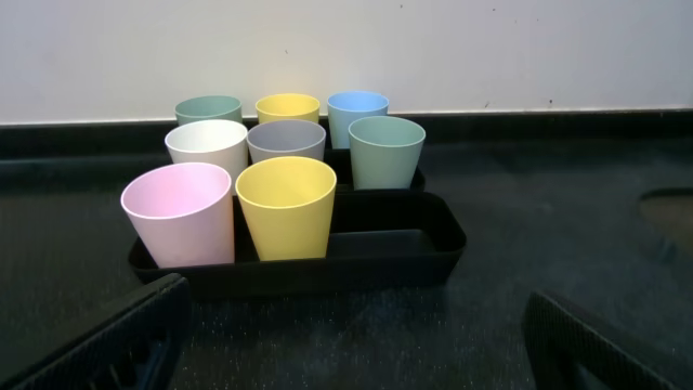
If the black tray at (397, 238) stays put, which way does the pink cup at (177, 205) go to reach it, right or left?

right

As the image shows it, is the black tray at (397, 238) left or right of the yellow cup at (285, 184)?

right

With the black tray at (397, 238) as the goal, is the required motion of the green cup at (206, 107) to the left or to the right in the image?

right

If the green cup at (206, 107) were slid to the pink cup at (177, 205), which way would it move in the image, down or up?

down

